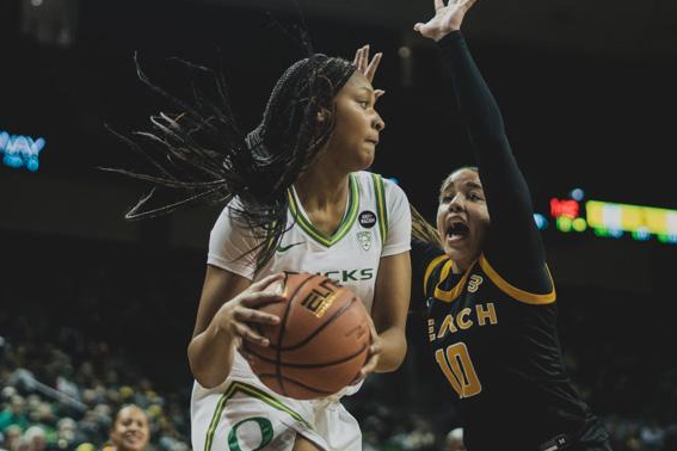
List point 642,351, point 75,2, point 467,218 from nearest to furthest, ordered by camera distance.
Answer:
1. point 467,218
2. point 75,2
3. point 642,351

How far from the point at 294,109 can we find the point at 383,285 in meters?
0.61

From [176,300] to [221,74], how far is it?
63.7 ft

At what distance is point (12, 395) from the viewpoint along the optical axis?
552 inches

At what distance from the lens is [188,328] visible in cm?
2246

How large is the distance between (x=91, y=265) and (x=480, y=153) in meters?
19.6

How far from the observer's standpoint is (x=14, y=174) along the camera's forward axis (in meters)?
22.6

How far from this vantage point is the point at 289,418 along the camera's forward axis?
367cm

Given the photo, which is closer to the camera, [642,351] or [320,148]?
[320,148]

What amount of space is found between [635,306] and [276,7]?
32.3 ft

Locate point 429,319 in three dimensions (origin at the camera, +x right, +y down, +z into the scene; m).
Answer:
(0.30, 0.31, 4.46)

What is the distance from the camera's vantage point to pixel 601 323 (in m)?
25.6

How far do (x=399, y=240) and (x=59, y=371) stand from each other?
14092 mm

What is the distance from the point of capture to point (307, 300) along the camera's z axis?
3.42 metres

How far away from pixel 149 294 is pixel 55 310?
2114 millimetres

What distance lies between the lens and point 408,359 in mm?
24530

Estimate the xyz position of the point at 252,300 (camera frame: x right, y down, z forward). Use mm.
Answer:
(-218, 189, 3382)

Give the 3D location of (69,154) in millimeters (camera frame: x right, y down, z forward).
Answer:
(-4457, -1180, 22059)

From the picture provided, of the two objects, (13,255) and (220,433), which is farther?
(13,255)

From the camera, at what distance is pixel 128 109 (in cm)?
2190

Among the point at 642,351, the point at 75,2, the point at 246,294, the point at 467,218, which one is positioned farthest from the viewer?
the point at 642,351

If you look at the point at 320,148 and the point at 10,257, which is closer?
the point at 320,148

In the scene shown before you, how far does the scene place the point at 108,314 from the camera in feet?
71.2
